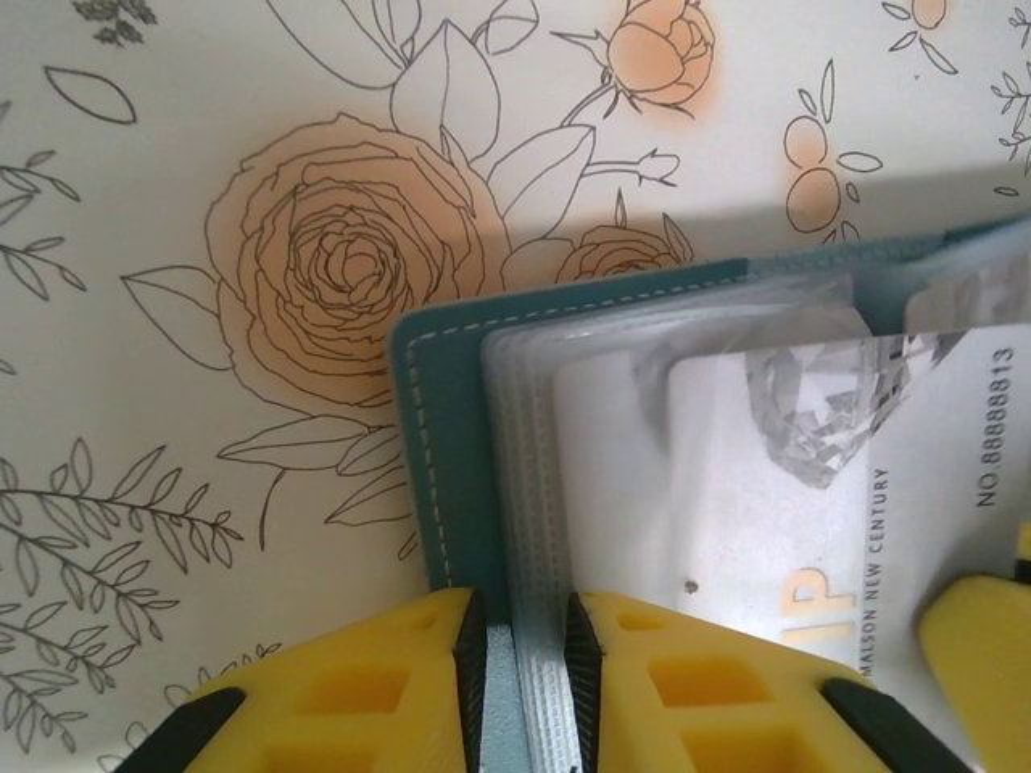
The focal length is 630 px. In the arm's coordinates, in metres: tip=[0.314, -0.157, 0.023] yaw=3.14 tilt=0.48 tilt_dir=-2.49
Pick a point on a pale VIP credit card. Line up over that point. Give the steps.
Pale VIP credit card: pixel (849, 475)
Going straight down, the gripper lands at: (531, 615)
Error right in the picture ~ 0.046 m
Error up in the picture ~ 0.020 m
Picture right, in the arm's axes = (cos(yaw), sin(yaw)) = (cos(3.14), sin(3.14)) = (-1.000, 0.002)
Picture up, in the arm's axes = (-sin(yaw), cos(yaw)) = (-0.002, -1.000)
Move = error right * picture right + error up * picture up = 0.046 * (-1.000, 0.002) + 0.020 * (-0.002, -1.000) = (-0.046, -0.020) m
New position = tip + move = (0.314, -0.157) + (-0.046, -0.020) = (0.268, -0.177) m
Length of the move = sqrt((-0.046)**2 + (-0.020)**2) = 0.050 m
Lined up to begin with (within 0.02 m)? 0.050 >= 0.02, so no
